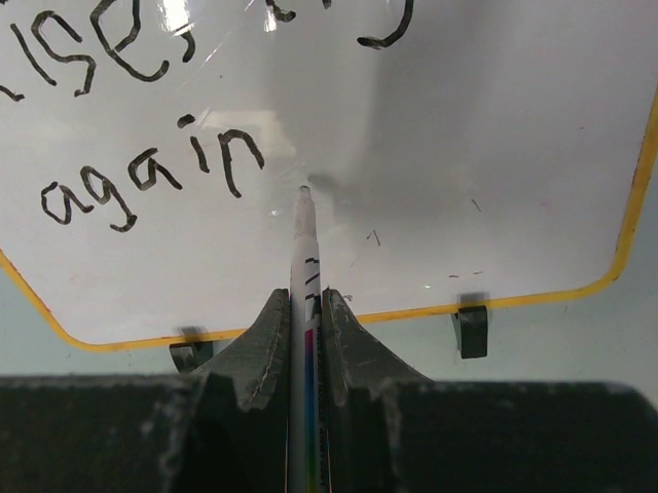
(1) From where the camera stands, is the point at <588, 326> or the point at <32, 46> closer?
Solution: The point at <32, 46>
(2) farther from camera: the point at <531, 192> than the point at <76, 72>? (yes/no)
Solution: Yes
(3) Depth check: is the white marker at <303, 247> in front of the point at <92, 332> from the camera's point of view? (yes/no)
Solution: Yes
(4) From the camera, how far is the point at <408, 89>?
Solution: 0.161 m
